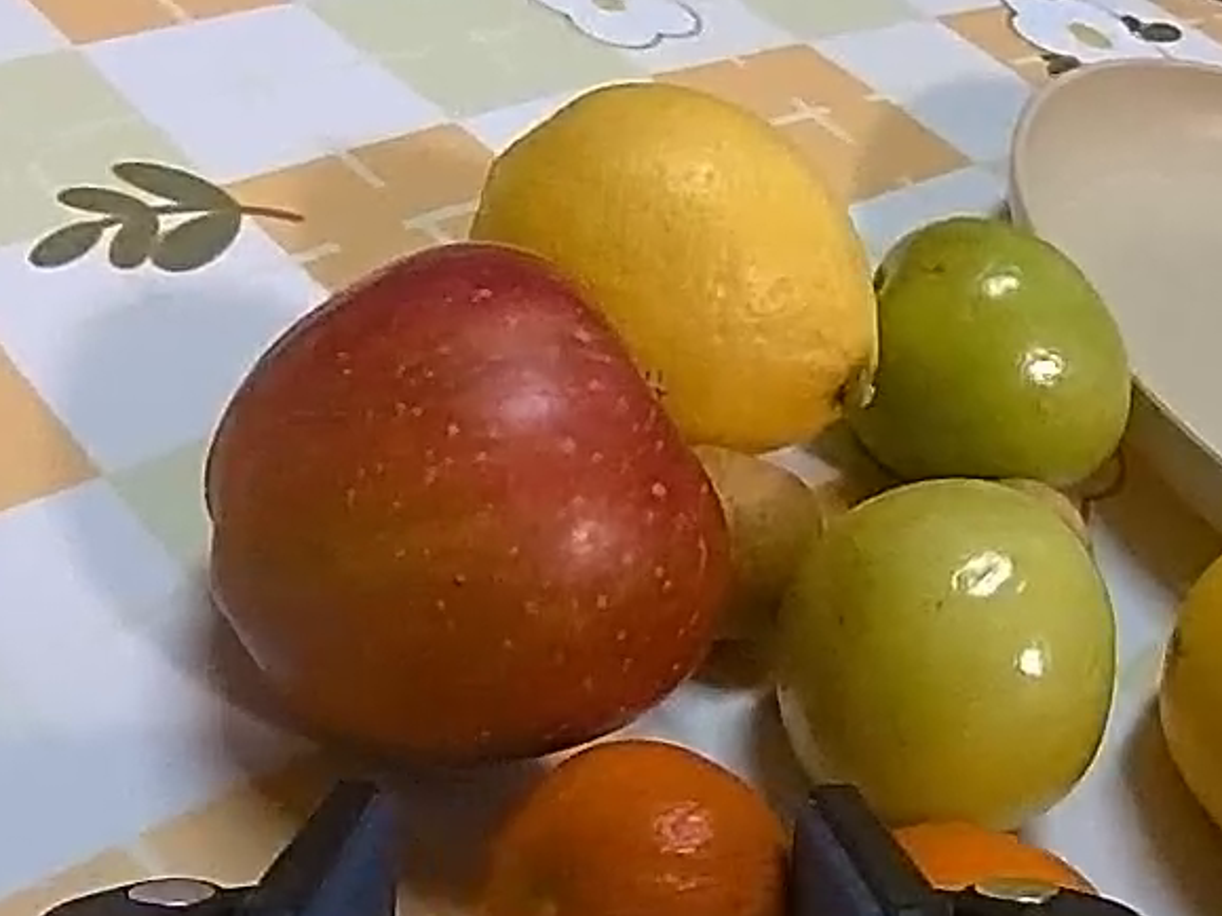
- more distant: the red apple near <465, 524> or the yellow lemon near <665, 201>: the yellow lemon
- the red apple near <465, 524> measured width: 5.5cm
